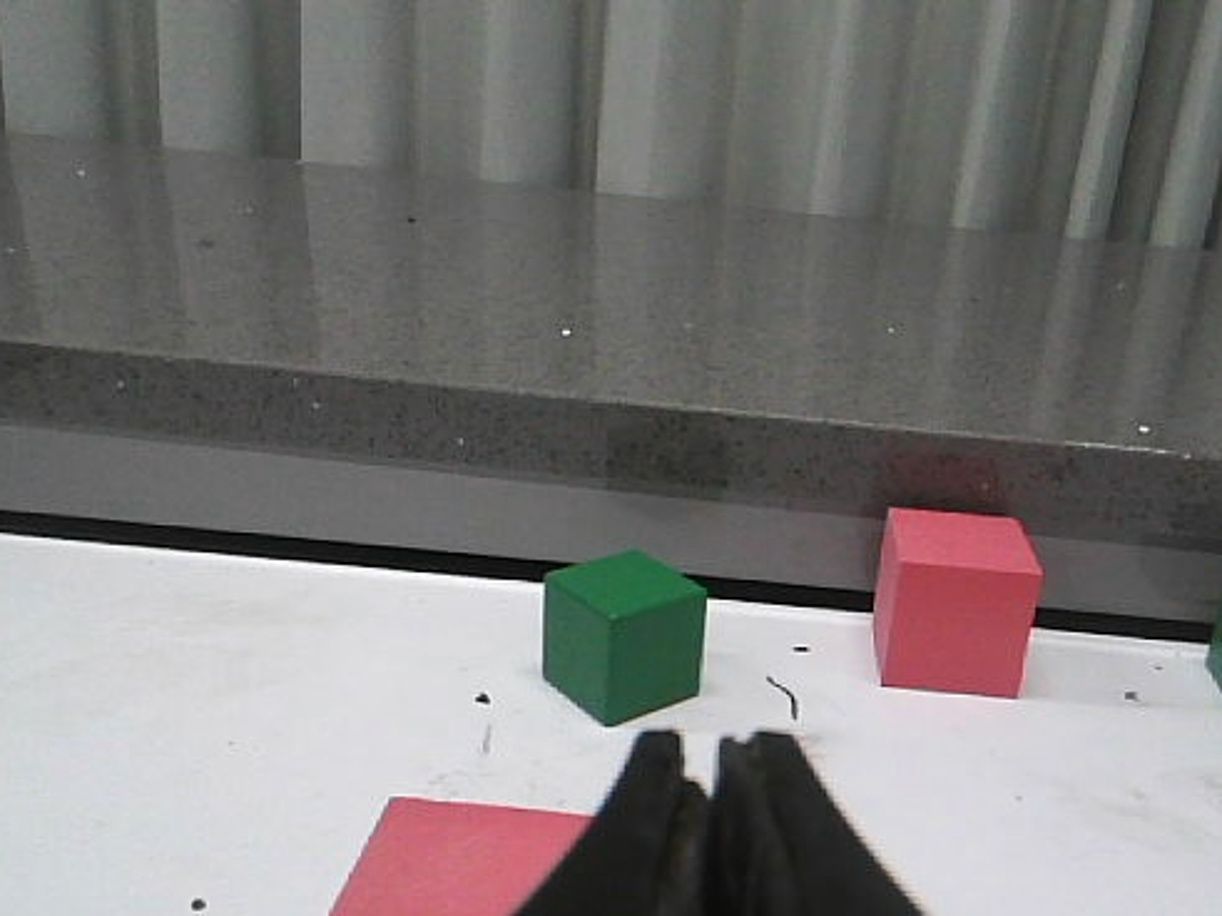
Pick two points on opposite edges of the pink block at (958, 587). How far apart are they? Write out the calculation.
True size ≈ 8.1 cm
Opposite edges: (948, 691), (966, 513)
Size in the image = √((966 − 948)² + (691 − 513)²) = 179 px
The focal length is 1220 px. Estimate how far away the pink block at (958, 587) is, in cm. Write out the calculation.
Distance from the camera = focal length × true size ÷ size in the image = 1220 × 8.1 ÷ 179 = 55.2 cm
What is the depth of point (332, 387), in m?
0.56
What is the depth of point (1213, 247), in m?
1.17
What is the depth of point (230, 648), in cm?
51.4
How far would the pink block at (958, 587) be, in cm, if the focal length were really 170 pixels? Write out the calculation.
Distance from the camera = focal length × true size ÷ size in the image = 170 × 8.1 ÷ 179 = 7.7 cm
